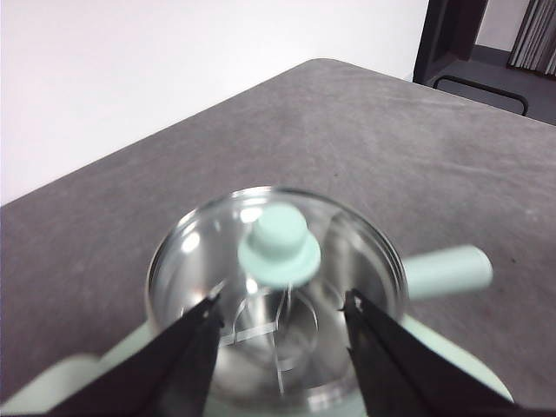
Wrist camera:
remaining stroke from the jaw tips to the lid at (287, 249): 9 cm
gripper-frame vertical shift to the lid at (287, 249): 3 cm down
